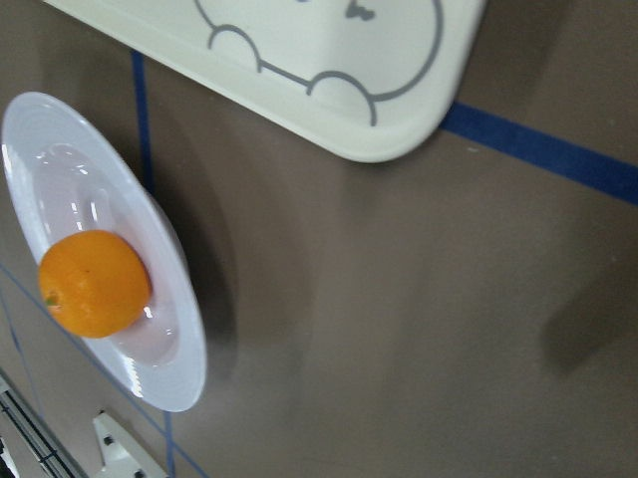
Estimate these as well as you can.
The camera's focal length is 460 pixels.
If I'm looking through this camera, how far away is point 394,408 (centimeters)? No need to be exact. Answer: 22
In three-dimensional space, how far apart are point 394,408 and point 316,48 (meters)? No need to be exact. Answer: 0.17
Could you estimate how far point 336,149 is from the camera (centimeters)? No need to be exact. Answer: 16
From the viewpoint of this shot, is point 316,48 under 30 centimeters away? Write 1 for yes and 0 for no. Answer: 1
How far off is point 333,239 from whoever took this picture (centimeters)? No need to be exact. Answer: 20
